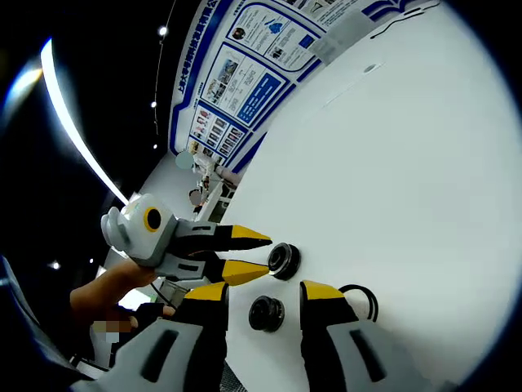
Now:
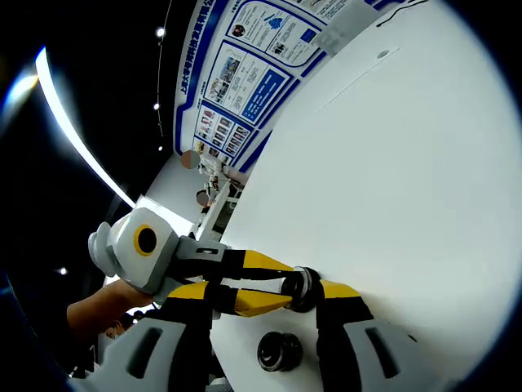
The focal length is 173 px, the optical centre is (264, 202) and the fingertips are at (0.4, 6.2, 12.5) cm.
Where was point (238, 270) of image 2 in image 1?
[227, 243]
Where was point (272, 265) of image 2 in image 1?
[255, 235]
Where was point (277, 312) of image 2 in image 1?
[263, 279]
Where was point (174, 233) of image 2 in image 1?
[173, 216]
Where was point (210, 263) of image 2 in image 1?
[204, 237]
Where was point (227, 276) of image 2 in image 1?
[217, 250]
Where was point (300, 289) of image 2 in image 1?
[282, 260]
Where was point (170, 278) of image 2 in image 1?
[170, 254]
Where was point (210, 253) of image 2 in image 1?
[204, 230]
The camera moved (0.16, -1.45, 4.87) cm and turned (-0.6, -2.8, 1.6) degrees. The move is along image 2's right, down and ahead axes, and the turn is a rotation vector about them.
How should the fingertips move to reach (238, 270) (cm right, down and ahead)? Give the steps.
Match in image 1: (227, 243)
Lens distortion: too large to triangulate
Depth by eye ≈ 15.3 cm
Right of the camera ≈ -2.4 cm
Down from the camera ≈ 6.5 cm
Offset = (right, down, depth) - fingertips = (-2.4, 6.5, 15.3) - (0.4, 6.2, 12.5) = (-2.8, 0.3, 2.8) cm
If I closed now, would that point be between the fingertips? no
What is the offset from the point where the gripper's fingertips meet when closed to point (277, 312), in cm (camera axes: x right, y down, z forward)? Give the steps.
Match in image 1: (263, 279)
Lens distortion: too large to triangulate
Depth by eye ≈ 16.1 cm
Right of the camera ≈ 1.5 cm
Down from the camera ≈ 12.1 cm
Offset = (right, down, depth) - fingertips = (1.5, 12.1, 16.1) - (0.4, 6.2, 12.5) = (1.1, 5.9, 3.6) cm
If I closed now, would that point be between the fingertips? no
